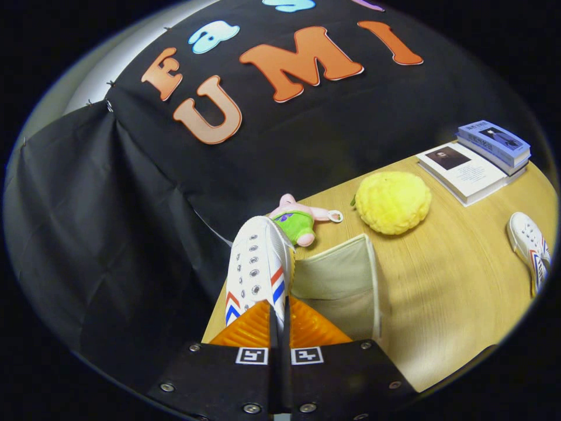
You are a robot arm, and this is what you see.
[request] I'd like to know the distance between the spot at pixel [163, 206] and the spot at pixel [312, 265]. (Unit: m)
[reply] 0.867 m.
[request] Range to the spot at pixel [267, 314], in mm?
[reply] 111 mm.
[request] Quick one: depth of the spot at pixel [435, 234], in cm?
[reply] 29.4 cm.
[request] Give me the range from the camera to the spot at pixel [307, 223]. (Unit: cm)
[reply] 48.3 cm.
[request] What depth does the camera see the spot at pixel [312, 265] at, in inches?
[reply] 9.7 in.
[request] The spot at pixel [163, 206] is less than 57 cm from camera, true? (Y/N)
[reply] N.
